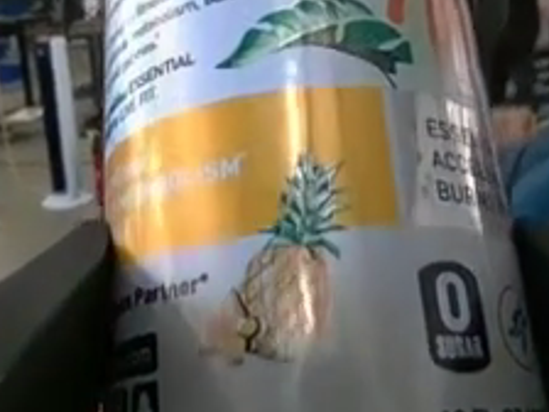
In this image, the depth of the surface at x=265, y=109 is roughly 9.2 cm.
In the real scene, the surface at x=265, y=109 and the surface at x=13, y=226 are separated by 401.4 cm, point to point.
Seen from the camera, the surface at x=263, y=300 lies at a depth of 8.5 cm.
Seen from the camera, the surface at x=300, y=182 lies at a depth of 8.9 cm.
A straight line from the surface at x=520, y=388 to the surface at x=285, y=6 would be 5.1 cm long.
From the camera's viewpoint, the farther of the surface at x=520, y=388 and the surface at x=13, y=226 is the surface at x=13, y=226.
